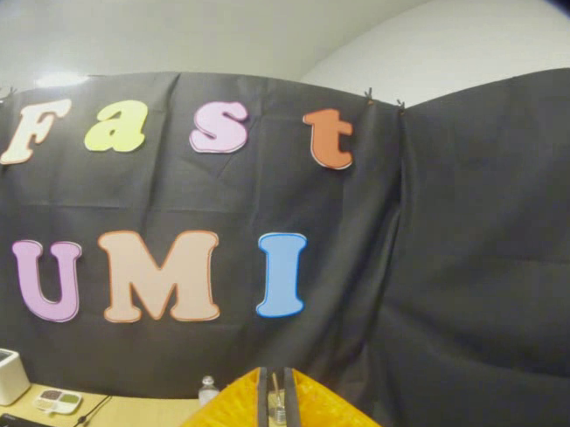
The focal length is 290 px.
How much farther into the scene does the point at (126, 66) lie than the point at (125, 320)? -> 156.7 centimeters, approximately.
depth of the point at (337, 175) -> About 97.0 centimeters from the camera.
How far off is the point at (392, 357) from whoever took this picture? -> Estimated at 80.4 centimeters.
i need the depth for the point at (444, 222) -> About 78.4 centimeters.
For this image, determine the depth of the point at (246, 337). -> 80.7 centimeters, roughly.
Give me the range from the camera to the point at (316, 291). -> It's about 89.2 centimeters away.
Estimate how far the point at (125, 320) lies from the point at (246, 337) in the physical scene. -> roughly 39.2 centimeters
